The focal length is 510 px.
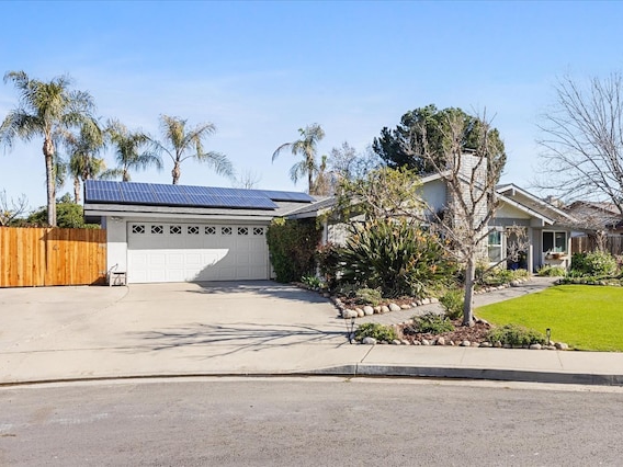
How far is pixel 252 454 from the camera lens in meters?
4.68

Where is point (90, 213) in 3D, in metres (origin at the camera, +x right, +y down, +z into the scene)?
(-7.63, -0.70, 17.74)

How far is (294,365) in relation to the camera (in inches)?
314

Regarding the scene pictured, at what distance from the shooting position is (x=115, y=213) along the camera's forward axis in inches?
702

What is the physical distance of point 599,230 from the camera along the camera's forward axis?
22.8 metres

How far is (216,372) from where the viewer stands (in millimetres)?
7786

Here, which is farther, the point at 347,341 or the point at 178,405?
the point at 347,341

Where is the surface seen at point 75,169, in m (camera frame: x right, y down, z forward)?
(-16.21, -4.41, 35.26)

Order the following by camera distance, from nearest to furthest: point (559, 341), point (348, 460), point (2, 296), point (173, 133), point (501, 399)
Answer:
point (348, 460) < point (501, 399) < point (559, 341) < point (2, 296) < point (173, 133)

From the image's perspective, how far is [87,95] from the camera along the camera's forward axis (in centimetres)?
2511

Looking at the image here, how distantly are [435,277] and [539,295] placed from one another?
3.39 m

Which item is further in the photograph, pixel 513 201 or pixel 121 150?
pixel 121 150

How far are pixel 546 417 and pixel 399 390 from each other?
6.20 ft

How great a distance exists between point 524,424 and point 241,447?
2.92 meters

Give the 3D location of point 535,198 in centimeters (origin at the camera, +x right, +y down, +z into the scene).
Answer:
(991, -153, 2205)

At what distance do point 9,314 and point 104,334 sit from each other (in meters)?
3.90

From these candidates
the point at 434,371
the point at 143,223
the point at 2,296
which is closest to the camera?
the point at 434,371

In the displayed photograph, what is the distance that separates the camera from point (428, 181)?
64.2 feet

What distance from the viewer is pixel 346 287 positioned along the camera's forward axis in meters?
14.4

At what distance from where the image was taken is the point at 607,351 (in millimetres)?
8067

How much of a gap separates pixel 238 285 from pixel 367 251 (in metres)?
5.89

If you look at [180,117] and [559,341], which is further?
[180,117]

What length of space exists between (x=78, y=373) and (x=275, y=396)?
3.39m
